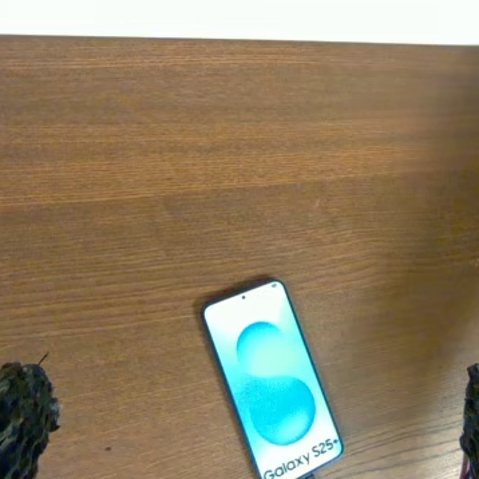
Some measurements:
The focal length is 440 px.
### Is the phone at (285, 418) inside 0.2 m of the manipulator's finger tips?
No

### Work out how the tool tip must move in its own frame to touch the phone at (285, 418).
Right 0.016 m / down 0.215 m / forward 0.183 m

